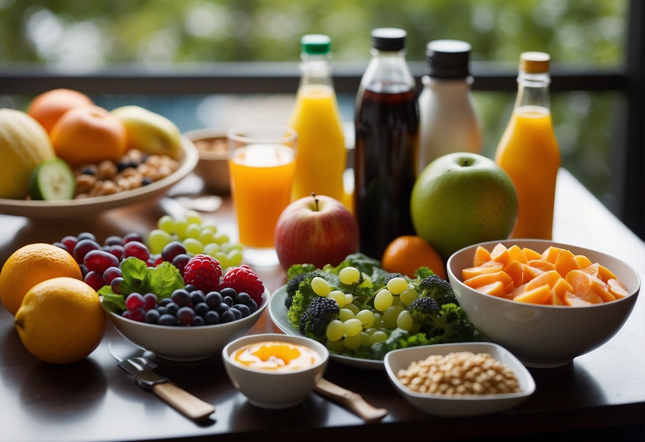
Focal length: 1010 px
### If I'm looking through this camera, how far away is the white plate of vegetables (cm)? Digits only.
89.3

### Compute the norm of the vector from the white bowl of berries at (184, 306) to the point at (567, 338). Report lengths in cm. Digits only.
30.9

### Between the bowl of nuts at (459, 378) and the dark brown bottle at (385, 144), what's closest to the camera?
bowl of nuts

